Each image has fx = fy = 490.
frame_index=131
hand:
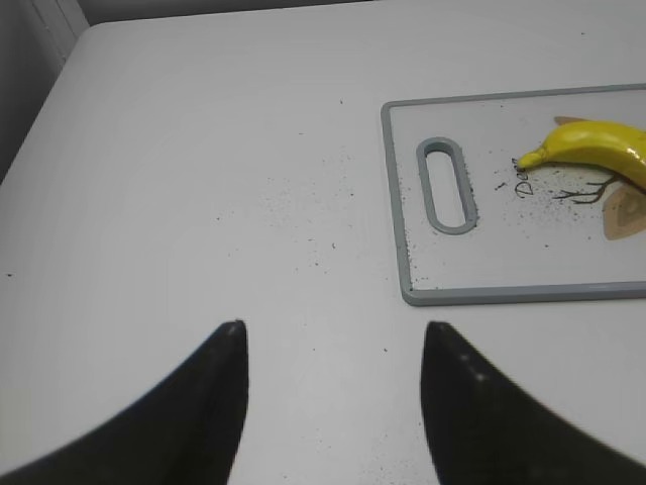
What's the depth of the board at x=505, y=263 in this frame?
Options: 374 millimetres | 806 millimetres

374 millimetres

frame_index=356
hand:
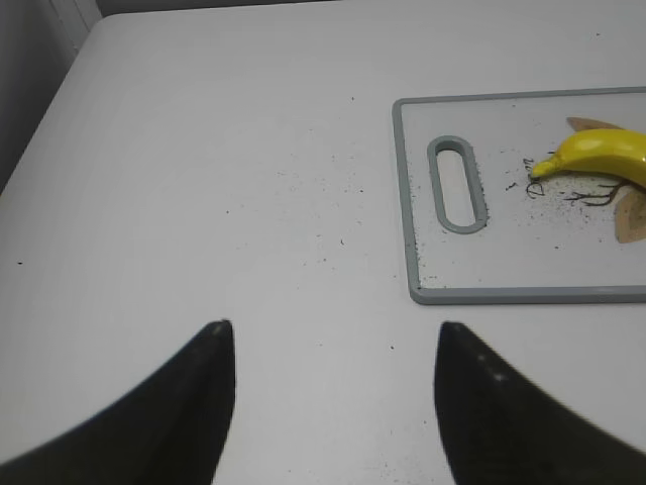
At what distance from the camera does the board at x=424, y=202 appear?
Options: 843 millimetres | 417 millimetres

417 millimetres

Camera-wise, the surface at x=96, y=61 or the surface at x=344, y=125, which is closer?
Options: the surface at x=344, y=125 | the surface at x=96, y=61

the surface at x=344, y=125

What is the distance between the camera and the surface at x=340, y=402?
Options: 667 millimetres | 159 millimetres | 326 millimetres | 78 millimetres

326 millimetres

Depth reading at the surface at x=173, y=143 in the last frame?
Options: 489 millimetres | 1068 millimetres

489 millimetres

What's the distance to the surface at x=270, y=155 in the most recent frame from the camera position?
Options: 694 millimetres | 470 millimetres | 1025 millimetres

470 millimetres

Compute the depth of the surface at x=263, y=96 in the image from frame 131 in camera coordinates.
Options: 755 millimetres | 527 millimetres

527 millimetres

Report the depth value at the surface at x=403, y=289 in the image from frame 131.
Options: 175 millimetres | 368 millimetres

368 millimetres

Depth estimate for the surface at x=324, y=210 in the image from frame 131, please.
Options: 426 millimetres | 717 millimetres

426 millimetres

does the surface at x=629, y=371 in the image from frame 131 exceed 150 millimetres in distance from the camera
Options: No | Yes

Yes

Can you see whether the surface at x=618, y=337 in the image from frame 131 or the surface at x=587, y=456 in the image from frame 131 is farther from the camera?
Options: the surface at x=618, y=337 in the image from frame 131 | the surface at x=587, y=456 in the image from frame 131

the surface at x=618, y=337 in the image from frame 131

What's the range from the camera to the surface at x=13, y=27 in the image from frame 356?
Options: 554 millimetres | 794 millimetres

554 millimetres

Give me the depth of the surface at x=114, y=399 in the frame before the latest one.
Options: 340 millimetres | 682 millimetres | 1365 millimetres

340 millimetres

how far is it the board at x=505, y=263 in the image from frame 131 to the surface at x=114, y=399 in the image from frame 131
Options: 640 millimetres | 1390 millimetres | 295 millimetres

295 millimetres

